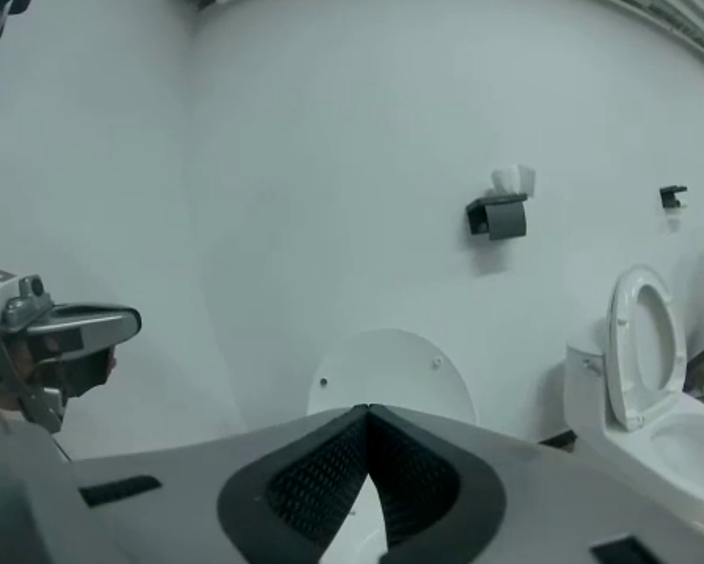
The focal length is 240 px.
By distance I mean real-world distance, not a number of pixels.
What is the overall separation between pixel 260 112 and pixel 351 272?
746 mm

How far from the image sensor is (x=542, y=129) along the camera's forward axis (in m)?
0.653

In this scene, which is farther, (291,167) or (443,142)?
(291,167)

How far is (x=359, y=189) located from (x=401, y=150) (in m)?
0.204

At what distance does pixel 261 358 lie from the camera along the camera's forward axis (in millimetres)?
869

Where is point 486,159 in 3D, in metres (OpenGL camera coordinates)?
(0.464, 0.441, -0.705)

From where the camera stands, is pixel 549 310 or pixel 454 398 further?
pixel 549 310

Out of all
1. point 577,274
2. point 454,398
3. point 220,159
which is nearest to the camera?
point 454,398

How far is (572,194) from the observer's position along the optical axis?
2.148 feet

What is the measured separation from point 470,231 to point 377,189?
34.8 cm

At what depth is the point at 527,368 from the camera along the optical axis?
720mm

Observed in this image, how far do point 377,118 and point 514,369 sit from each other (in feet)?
3.473

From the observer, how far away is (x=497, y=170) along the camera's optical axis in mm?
642

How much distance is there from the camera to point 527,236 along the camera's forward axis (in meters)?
0.702

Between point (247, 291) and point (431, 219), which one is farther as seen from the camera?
point (247, 291)

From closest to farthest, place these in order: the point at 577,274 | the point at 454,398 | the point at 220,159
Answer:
1. the point at 454,398
2. the point at 577,274
3. the point at 220,159

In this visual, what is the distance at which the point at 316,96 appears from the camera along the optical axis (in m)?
0.778

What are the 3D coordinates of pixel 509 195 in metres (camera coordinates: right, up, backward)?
(0.483, 0.276, -0.618)

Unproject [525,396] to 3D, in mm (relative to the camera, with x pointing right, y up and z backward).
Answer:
(682, -451, -723)

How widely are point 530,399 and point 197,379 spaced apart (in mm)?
1293

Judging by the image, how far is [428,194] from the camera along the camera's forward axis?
749 mm

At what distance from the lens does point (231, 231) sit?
85.4 cm

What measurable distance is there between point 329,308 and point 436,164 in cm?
62.7
